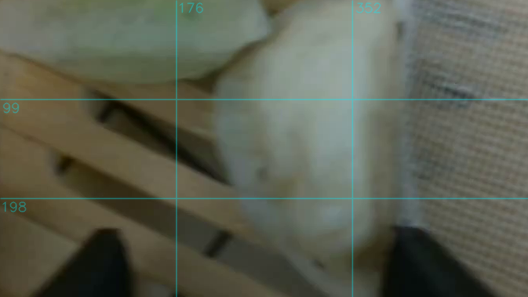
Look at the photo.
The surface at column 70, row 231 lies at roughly 13.5 cm from the camera.
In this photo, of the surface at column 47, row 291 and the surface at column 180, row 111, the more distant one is the surface at column 180, row 111.
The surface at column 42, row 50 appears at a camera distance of 12.5 cm.
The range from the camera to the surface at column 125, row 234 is 13.1 cm.
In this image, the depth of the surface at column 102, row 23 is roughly 12.3 cm.
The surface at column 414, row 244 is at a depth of 10.9 cm.
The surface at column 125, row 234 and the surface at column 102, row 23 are 3.9 cm apart.
